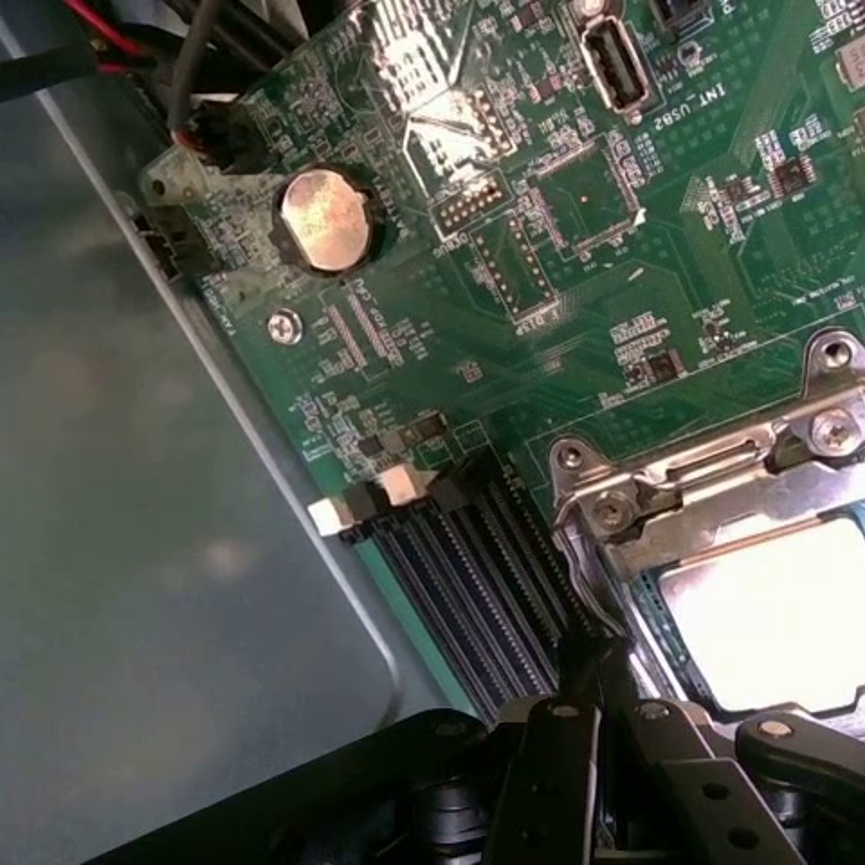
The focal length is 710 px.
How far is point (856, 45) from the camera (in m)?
0.114
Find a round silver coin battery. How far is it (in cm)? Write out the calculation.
Location: (327, 218)
Edge pixels: (302, 172), (356, 264)
Size in pixels = sqrt((356 - 302)**2 + (264 - 172)**2) = 107 px
True size ~ 2.1 cm
Depth = focal length * true size / size in pixels = 710 * 2.1 / 107 = 13.9 cm
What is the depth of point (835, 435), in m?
0.132
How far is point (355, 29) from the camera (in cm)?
13.3
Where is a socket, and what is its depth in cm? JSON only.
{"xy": [847, 444], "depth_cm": 13.1}
